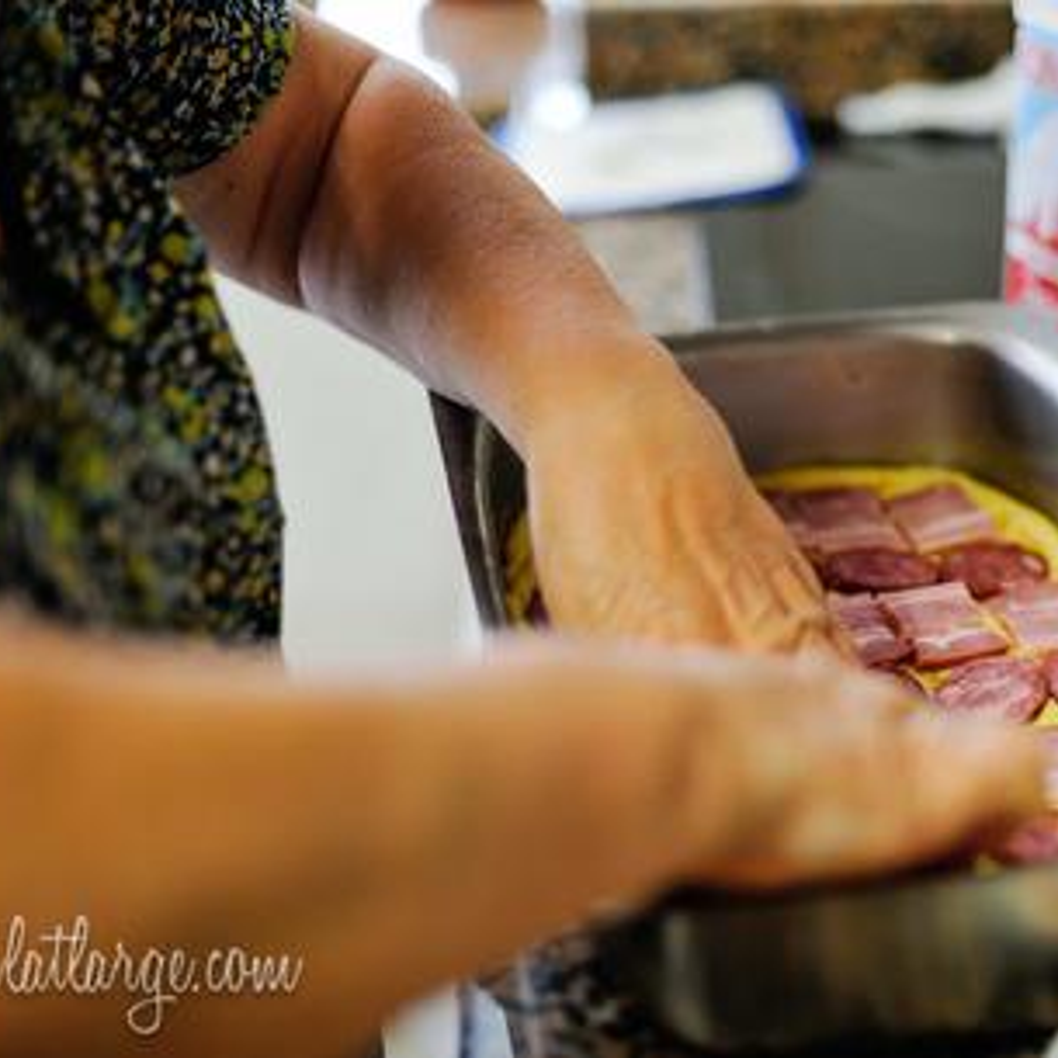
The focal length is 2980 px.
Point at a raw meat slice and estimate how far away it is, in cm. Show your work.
Pixel: (941, 626)
Endpoints: (882, 598), (1004, 650)
Size in the image = sqrt((1004 - 882)^2 + (650 - 598)^2) = 133 px
Actual size ≈ 5.3 cm
Distance from the camera = focal length * actual size / size in the image = 2980 * 5.3 / 133 = 118.8 cm
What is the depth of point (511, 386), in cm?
111.9
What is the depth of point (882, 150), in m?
1.754
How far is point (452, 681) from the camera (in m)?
0.814
